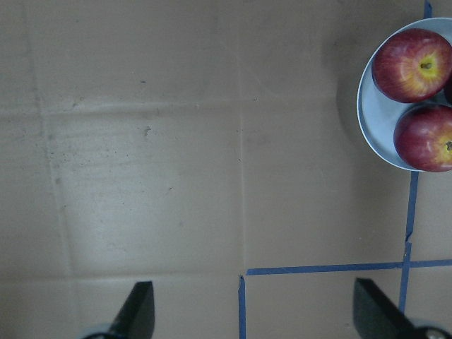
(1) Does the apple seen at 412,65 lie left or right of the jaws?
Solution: Easy: right.
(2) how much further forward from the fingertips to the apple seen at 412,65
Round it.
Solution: Close to 0.19 m.
